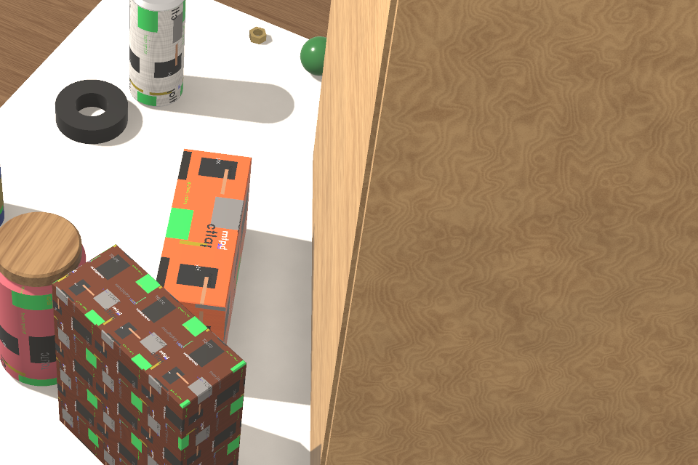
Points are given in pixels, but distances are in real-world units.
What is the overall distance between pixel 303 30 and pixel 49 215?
138.1 centimetres

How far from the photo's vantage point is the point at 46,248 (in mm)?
1356

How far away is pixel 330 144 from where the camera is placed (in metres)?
1.399

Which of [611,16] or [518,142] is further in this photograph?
[518,142]

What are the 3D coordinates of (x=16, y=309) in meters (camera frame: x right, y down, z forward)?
(-0.268, 0.062, 1.367)

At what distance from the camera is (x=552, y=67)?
976mm

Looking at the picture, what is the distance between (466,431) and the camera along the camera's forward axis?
4.109 ft

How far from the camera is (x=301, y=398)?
4.812ft

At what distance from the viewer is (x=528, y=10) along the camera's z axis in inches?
37.14

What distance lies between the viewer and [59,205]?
1.585m

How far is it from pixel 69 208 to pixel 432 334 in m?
0.535

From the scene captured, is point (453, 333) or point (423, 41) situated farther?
point (453, 333)

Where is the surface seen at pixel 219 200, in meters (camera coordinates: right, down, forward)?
(-0.113, -0.028, 1.478)

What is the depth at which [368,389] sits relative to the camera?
1212 millimetres

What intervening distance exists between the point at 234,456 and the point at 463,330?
0.275 meters

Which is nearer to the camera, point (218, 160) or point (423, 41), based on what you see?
point (423, 41)

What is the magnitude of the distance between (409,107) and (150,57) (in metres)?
0.674

